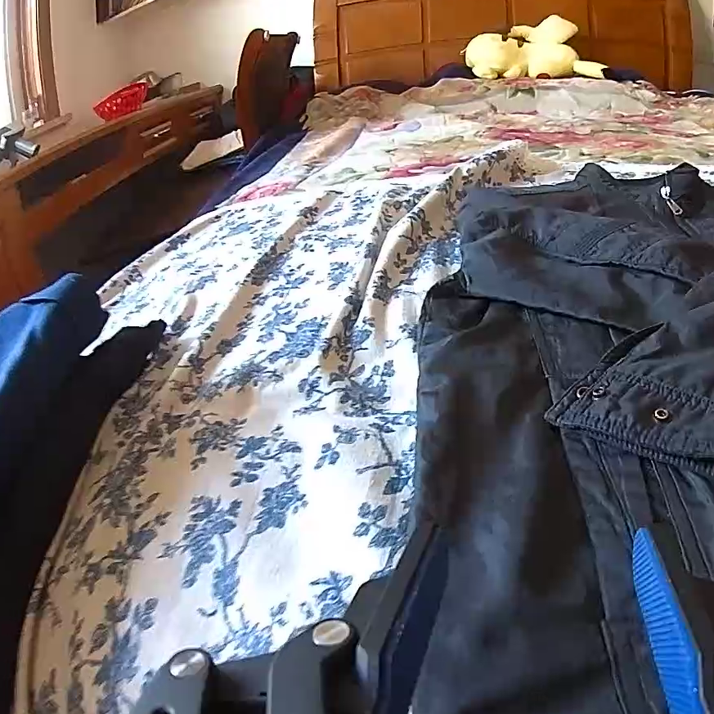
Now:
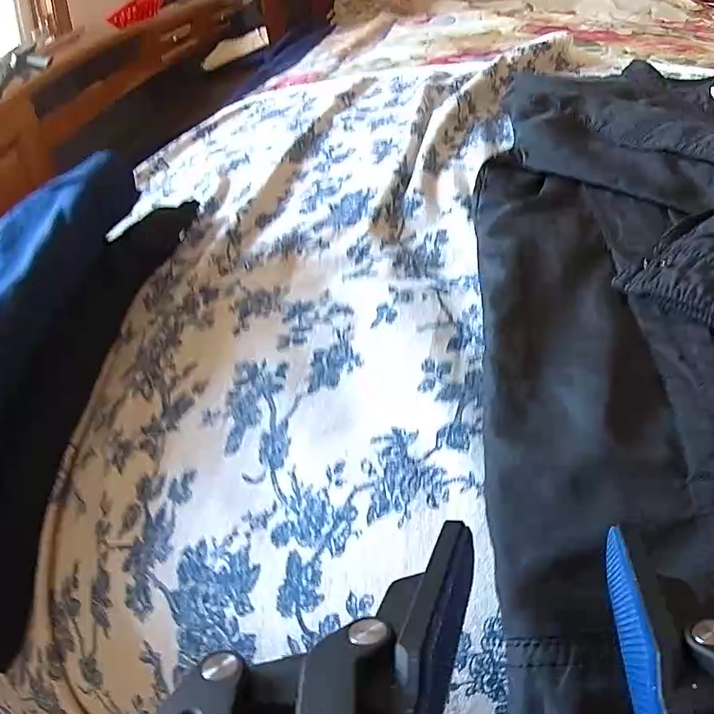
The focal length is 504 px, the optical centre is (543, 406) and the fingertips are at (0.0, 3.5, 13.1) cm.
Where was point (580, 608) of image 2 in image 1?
out of view
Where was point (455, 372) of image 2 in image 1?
[390, 516]
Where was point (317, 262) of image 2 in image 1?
[271, 394]
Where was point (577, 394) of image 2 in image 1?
[498, 543]
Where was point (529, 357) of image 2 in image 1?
[455, 505]
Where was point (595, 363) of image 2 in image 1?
[520, 508]
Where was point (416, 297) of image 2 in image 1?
[359, 436]
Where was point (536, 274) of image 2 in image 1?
[470, 413]
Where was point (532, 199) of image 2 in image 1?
[473, 328]
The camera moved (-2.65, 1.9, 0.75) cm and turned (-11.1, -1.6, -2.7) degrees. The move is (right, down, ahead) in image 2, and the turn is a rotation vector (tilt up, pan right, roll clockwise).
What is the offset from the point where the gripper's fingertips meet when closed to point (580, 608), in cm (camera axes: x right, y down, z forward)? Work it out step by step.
Match in image 1: out of view, so can't triangulate
Depth ≈ 13.0 cm
Right of the camera ≈ 1.0 cm
Down from the camera ≈ 5.5 cm
From the fingertips = (right, down, depth) − fingertips = (1.0, 5.5, 13.0) − (0.0, 3.5, 13.1) = (1.0, 2.0, -0.1) cm
Is that point where the fingertips would close? no
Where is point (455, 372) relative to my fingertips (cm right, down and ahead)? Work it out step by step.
Match in image 1: (390, 516)
Lens distortion: too large to triangulate
Depth ≈ 22.1 cm
Right of the camera = (x − centre x) × depth / focal length = (455 − 543) × 22.1 / 504 = -3.9 cm
Down from the camera = (y − centre y) × depth / focal length = (372 − 406) × 22.1 / 504 = -1.5 cm
From the fingertips = (right, down, depth) − fingertips = (-3.9, -1.5, 22.1) − (0.0, 3.5, 13.1) = (-3.9, -5.0, 9.0) cm
Is that point where the fingertips would close? no
